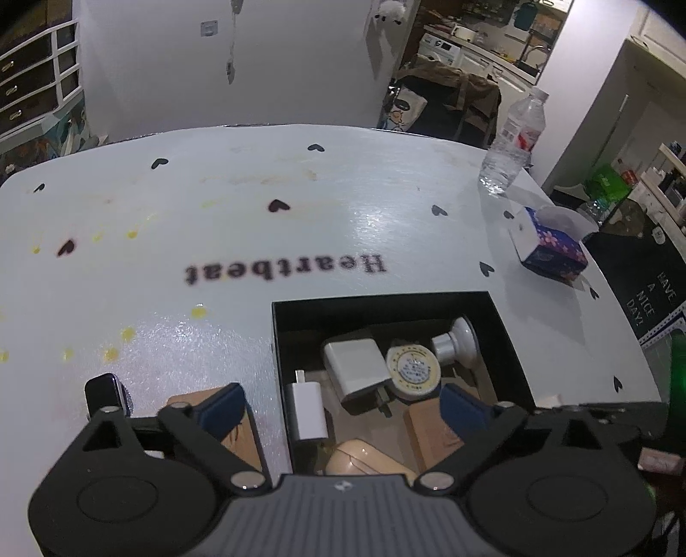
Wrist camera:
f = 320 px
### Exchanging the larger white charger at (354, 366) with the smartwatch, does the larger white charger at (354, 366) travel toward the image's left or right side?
Left

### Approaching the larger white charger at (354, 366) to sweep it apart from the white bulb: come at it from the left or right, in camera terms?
Right

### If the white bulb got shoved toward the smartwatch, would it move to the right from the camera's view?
No

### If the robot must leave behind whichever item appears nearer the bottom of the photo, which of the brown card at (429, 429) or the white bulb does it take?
The white bulb

